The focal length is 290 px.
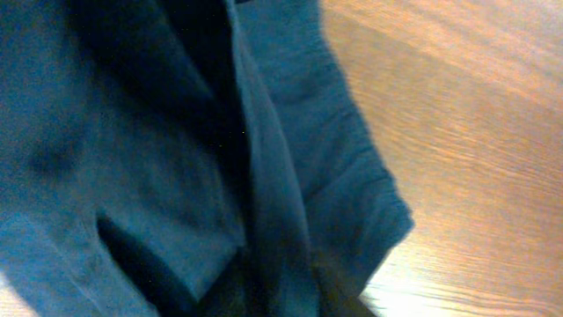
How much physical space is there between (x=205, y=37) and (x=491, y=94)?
0.32 m

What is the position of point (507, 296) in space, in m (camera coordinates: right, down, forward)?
(0.291, 0.177, 0.364)

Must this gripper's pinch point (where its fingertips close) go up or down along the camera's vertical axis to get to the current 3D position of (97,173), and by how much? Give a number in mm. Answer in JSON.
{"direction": "up", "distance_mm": 24}

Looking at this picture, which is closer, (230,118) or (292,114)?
(230,118)

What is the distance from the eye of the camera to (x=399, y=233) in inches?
11.92

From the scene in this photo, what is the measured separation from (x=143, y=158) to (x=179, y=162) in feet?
0.08

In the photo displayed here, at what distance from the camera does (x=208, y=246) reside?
21.6 cm

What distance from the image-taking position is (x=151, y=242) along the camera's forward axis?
20.1 cm

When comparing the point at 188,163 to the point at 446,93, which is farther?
the point at 446,93

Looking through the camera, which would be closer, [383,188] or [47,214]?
[47,214]

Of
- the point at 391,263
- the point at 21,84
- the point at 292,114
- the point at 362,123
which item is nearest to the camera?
the point at 21,84

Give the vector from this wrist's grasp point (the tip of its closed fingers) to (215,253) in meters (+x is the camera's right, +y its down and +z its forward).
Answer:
(-0.050, 0.038, 0.122)

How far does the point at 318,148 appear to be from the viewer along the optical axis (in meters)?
0.26

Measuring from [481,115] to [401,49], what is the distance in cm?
13.2

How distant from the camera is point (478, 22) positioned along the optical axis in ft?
1.03

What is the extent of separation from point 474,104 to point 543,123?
12.4cm

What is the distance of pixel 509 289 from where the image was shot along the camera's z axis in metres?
0.36

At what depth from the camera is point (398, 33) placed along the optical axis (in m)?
0.28

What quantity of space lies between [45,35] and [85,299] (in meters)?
0.18

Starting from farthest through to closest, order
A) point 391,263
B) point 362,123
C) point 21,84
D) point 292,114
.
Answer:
point 391,263
point 362,123
point 292,114
point 21,84

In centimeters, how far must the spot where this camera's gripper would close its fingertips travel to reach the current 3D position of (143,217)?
14.2

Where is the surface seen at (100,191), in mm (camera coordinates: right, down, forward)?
(-122, 22, 190)

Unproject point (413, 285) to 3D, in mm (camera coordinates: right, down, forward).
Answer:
(146, 140, 314)

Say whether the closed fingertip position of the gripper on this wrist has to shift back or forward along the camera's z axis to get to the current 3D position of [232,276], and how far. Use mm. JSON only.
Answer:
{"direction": "back", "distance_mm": 22}

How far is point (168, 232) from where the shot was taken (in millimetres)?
206

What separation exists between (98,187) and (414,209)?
0.29m

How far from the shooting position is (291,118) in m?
0.25
